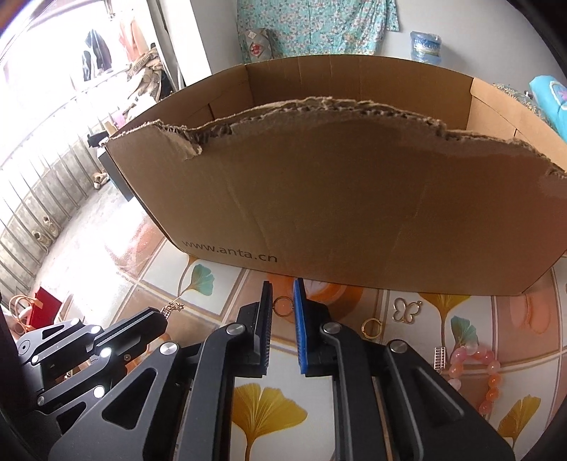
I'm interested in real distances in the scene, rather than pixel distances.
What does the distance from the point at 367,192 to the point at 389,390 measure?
71 millimetres

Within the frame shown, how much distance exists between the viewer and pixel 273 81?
0.229m

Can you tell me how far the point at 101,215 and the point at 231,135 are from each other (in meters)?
1.762

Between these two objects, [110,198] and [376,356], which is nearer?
[376,356]

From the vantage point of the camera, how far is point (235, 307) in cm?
13.9

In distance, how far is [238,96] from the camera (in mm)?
220

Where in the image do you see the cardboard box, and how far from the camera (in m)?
[337, 199], 0.080 m

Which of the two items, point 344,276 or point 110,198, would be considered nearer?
point 344,276

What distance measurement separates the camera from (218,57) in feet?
3.979

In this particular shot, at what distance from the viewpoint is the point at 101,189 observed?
5.044 feet

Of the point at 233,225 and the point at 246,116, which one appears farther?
the point at 233,225

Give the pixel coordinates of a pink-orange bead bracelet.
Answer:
(477, 372)

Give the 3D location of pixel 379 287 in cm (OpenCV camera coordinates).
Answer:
(6.3, 3.4, 12.6)

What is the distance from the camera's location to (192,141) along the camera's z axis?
0.072 meters

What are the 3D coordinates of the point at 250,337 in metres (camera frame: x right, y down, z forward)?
(-0.012, 0.041, 0.078)

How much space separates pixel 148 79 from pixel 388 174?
6.743 feet

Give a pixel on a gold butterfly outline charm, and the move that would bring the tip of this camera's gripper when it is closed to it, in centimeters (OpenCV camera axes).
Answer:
(406,309), offset (7.8, 1.1, -1.3)

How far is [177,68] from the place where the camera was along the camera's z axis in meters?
1.208

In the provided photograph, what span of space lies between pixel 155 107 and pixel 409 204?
16.7 centimetres

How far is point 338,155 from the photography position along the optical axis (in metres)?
0.064
